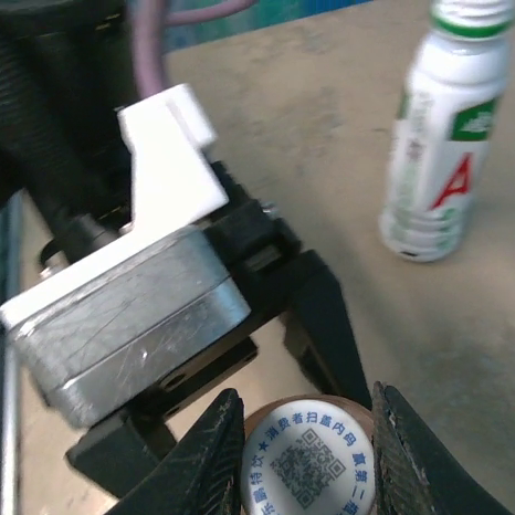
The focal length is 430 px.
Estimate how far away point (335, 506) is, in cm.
8.2
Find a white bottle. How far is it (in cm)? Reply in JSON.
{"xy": [459, 74], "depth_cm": 22.6}
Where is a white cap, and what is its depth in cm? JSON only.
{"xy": [308, 455], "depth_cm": 8.7}
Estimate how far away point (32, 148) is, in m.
0.148
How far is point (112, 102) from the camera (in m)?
0.140
